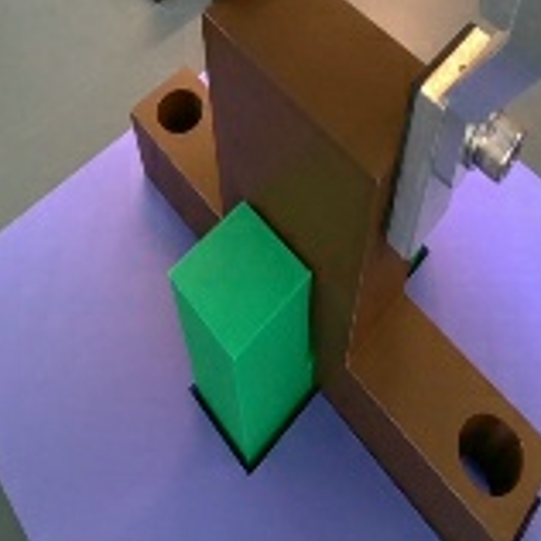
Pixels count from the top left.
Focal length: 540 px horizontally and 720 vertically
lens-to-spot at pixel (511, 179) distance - 24.2 cm.
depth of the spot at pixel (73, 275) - 22.1 cm.
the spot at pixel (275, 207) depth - 16.5 cm.
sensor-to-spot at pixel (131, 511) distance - 18.2 cm.
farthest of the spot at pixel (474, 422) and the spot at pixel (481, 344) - The spot at pixel (481, 344).
